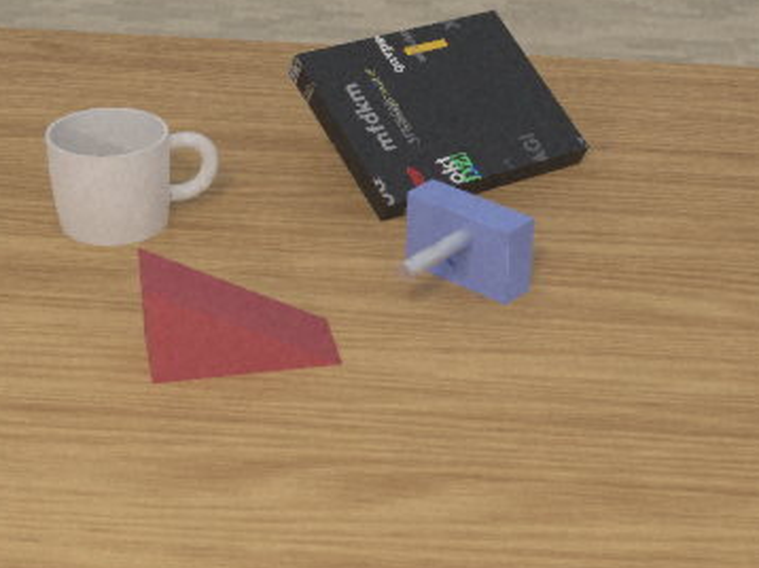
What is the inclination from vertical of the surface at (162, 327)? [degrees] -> Approximately 0°.
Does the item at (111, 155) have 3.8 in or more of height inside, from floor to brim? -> Nope.
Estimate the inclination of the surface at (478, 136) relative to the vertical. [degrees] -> Approximately 61°.
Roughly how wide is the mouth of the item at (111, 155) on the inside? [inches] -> Approximately 2.6 in.
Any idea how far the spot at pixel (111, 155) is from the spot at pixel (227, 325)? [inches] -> Approximately 8.8 in.
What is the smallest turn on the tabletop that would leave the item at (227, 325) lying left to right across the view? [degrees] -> Approximately 12°.
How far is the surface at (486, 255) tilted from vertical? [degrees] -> Approximately 0°.
